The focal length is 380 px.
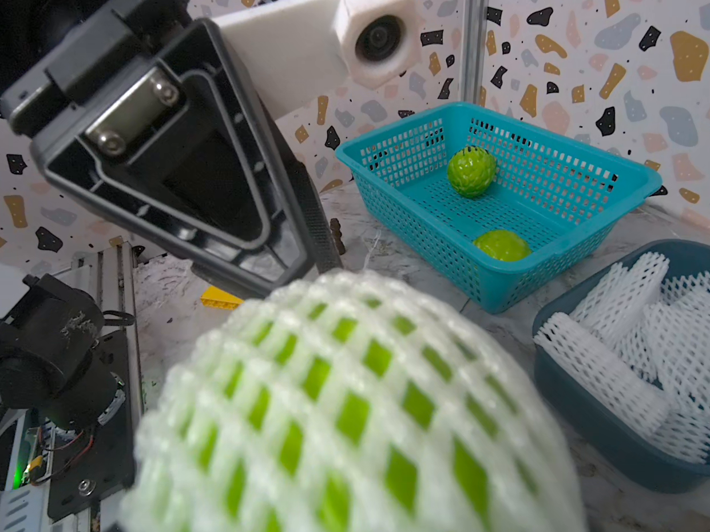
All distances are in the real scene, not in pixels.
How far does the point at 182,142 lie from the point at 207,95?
0.053ft

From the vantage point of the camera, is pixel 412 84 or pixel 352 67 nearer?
pixel 352 67

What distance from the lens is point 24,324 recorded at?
0.323m

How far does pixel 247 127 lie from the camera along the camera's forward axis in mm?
110

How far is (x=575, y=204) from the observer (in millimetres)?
525

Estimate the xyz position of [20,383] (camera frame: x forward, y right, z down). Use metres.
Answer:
(0.325, -0.282, 0.092)

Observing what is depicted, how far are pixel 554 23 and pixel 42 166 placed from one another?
73.7cm

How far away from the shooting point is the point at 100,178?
10.8 cm

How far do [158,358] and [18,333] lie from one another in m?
0.164

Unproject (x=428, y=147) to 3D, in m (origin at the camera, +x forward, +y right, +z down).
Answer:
(0.657, 0.125, -0.192)

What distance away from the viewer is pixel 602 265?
491mm

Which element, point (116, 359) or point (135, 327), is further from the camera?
point (135, 327)

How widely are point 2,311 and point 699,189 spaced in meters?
0.804

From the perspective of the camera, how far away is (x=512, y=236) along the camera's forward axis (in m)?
0.433

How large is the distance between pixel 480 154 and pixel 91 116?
0.553 meters

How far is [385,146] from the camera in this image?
0.615 metres

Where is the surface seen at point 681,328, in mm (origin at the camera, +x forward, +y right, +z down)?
(340, 285, 51)

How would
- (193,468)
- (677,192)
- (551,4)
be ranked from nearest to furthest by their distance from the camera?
(193,468)
(677,192)
(551,4)

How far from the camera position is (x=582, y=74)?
0.607 m

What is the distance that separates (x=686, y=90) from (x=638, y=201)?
0.225 meters

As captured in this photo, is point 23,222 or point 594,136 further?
point 594,136

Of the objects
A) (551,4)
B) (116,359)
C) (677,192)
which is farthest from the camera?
(551,4)

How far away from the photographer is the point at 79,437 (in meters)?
0.386
